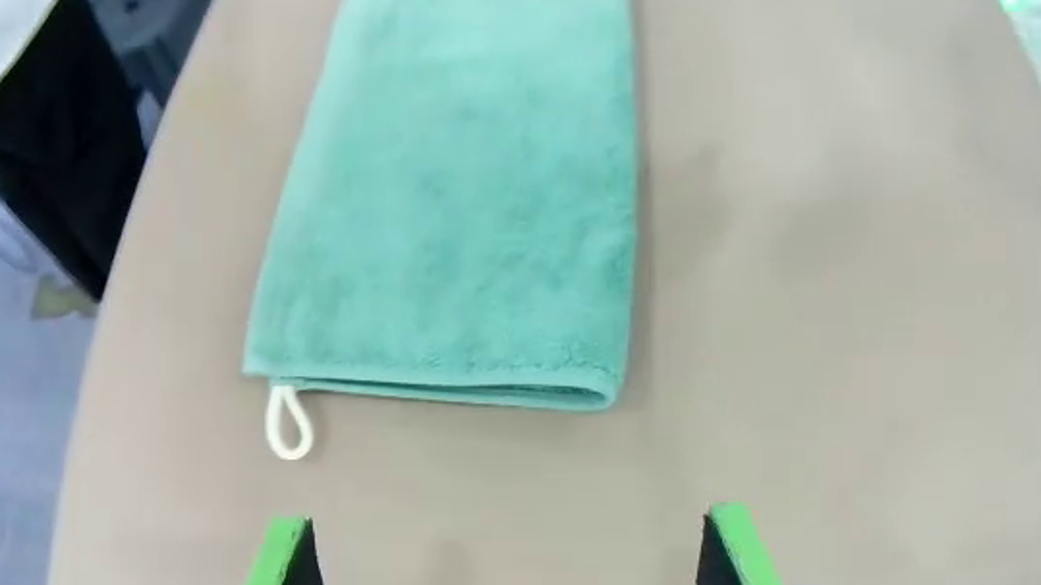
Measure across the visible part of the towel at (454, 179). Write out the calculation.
True span: about 18.0 cm
Endpoints: (288, 179), (634, 179)
Span in pixels = 634 - 288 = 346 px
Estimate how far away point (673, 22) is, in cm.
39.1
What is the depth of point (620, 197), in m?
0.330
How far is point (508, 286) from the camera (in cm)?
32.1
